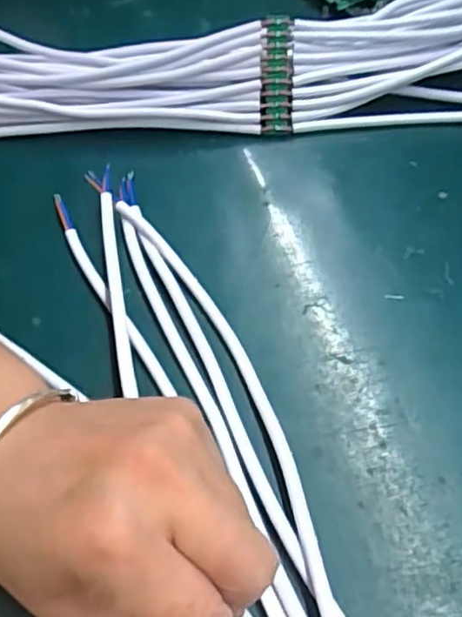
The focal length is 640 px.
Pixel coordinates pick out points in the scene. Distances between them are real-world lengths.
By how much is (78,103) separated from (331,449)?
27.1cm

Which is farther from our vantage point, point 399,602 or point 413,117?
point 413,117

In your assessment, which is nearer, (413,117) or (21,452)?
(21,452)

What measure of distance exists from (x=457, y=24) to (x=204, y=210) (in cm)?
21.0

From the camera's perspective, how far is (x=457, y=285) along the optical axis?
335 millimetres

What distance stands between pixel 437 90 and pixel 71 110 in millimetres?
236

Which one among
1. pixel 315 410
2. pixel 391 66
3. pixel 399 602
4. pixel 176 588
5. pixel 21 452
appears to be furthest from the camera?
pixel 391 66

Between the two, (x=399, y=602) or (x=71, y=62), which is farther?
(x=71, y=62)

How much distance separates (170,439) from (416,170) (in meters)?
0.254

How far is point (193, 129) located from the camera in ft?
1.368

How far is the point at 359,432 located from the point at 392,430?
0.015 metres

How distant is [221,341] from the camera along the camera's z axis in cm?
32.2

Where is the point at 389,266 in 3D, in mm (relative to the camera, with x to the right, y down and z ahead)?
(86, -23, 346)

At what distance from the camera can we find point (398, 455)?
0.288m

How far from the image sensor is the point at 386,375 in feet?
1.021

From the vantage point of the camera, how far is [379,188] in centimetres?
37.7

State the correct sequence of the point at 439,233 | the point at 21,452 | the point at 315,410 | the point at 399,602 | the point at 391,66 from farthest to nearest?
the point at 391,66, the point at 439,233, the point at 315,410, the point at 399,602, the point at 21,452

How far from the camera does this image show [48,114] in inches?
16.47

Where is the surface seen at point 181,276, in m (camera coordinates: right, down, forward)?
(-0.026, -0.017, 0.344)

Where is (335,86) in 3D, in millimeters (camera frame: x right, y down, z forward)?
(67, -143, 406)

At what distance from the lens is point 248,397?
0.991 ft

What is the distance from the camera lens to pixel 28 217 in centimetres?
38.8

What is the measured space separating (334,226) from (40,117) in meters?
0.206
